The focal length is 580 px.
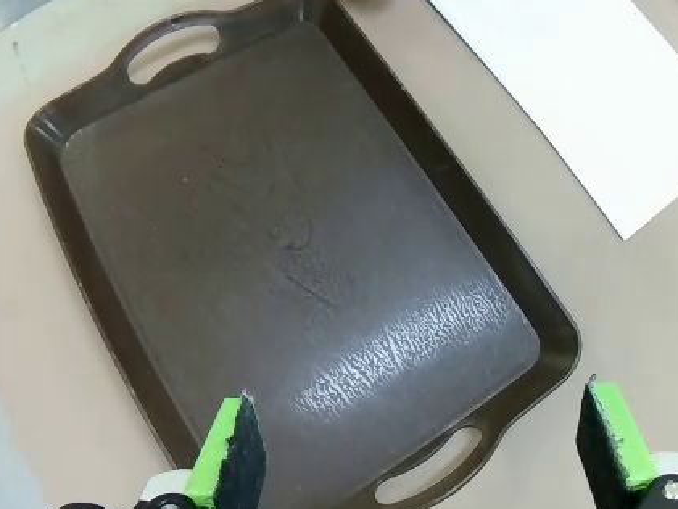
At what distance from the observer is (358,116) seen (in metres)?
0.46

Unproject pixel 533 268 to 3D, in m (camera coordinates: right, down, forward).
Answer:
(0.140, 0.011, 0.404)

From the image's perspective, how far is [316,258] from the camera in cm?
41.8

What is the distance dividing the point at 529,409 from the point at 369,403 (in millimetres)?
110

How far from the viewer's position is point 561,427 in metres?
0.40

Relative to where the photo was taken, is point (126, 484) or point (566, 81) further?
point (566, 81)

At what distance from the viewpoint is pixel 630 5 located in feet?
1.74

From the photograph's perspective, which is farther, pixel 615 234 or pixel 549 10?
pixel 549 10

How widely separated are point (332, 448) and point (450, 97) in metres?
0.30

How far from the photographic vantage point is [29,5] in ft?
5.04

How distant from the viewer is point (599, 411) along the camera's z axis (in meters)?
0.11

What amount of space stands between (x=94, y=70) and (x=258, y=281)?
24.1 cm

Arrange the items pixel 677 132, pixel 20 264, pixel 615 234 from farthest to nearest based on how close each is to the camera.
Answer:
pixel 677 132 → pixel 615 234 → pixel 20 264

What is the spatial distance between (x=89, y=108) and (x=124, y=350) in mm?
198

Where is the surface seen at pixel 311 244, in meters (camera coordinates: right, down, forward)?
(-0.020, -0.007, 0.421)

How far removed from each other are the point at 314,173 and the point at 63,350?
0.23 metres

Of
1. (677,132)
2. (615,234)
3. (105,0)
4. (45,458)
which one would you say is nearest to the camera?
(45,458)

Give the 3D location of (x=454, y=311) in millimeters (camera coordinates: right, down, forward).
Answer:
(83, 42, 414)

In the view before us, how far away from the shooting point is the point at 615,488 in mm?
96

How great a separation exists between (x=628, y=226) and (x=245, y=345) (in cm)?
32.6

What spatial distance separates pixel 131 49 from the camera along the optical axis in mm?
437

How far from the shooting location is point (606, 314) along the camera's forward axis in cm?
42.5

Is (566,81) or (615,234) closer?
(615,234)
